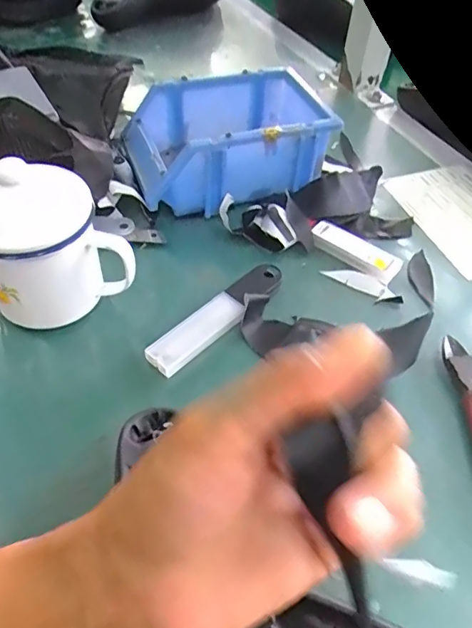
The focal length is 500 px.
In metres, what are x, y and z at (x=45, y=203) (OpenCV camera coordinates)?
(-0.117, -0.068, 0.308)

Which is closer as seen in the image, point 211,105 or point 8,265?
point 8,265

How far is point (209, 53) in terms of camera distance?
2.967 feet

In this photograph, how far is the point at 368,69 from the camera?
637mm

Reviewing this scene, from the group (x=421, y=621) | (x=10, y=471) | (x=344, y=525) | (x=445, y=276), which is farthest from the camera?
(x=445, y=276)

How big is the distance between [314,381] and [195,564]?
6.6 centimetres

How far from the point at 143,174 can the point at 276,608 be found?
0.389 m

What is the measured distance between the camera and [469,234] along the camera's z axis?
0.470m

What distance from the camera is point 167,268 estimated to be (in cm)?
42.0

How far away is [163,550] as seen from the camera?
14.6 centimetres

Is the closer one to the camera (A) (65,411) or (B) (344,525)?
(B) (344,525)

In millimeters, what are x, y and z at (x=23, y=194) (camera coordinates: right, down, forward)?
(-129, -73, 305)

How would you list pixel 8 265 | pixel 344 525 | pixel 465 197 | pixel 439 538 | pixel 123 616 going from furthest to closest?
pixel 465 197 → pixel 8 265 → pixel 439 538 → pixel 123 616 → pixel 344 525

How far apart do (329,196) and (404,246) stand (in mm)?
83

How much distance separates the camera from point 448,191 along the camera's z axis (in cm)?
51.3

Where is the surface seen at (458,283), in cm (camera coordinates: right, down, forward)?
(18.9, -2.6, 42.6)

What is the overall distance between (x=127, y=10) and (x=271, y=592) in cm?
84.8

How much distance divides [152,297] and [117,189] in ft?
0.385

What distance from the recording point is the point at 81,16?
873 mm

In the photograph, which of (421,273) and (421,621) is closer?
(421,621)

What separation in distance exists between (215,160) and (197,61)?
0.567 meters

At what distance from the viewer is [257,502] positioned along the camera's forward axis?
0.488 feet

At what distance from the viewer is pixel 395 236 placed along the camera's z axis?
1.526 ft
